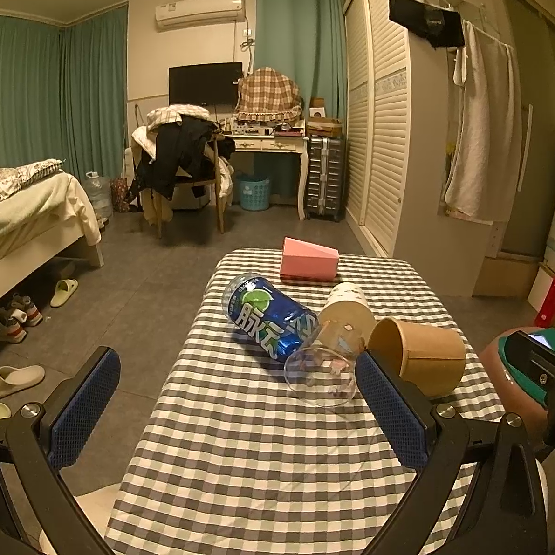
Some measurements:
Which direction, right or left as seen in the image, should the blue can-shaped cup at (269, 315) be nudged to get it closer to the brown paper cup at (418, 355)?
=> right
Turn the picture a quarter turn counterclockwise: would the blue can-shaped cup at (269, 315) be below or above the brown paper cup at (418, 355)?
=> below
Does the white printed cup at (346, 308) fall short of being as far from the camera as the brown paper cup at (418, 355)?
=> no
